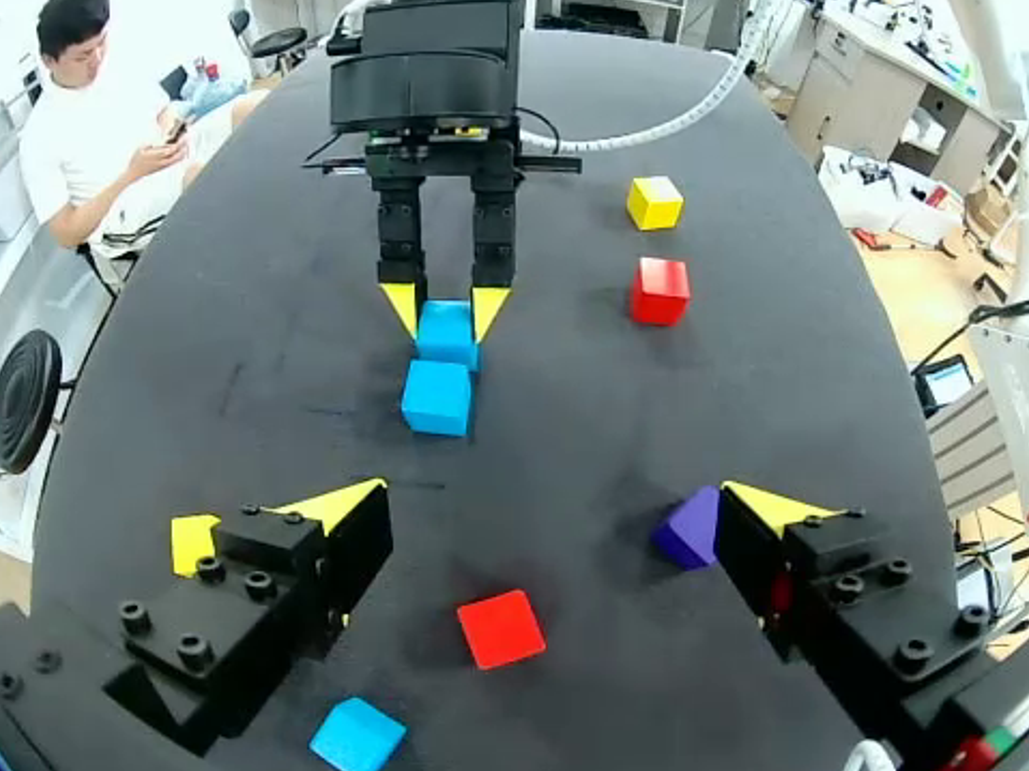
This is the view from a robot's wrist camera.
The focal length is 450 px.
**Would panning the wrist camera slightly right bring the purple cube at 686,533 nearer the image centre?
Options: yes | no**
yes

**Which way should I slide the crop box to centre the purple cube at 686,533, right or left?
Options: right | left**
right

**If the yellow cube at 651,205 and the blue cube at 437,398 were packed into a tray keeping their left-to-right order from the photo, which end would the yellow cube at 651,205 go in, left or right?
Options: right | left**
right

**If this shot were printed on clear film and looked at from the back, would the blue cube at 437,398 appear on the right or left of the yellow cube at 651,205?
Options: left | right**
right

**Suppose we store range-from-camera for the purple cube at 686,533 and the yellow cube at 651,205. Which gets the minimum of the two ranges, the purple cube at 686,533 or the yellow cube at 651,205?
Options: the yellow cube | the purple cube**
the purple cube

